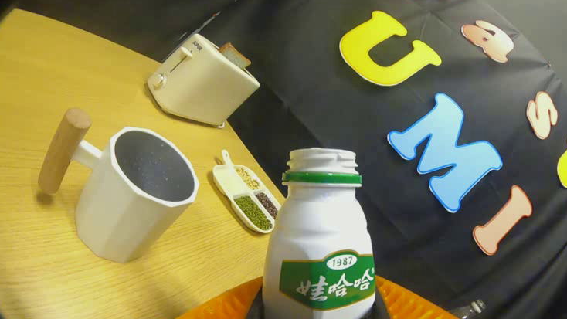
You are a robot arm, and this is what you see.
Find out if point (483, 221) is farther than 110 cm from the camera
no
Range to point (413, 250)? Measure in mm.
About 638 mm.
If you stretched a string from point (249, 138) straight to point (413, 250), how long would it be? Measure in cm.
My estimate is 64.9 cm.
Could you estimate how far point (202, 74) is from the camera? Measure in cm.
Point (202, 74) sits about 44.3 cm away.
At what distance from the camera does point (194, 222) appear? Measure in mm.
274 mm from the camera.
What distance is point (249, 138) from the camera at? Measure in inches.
The depth is 31.6 in.
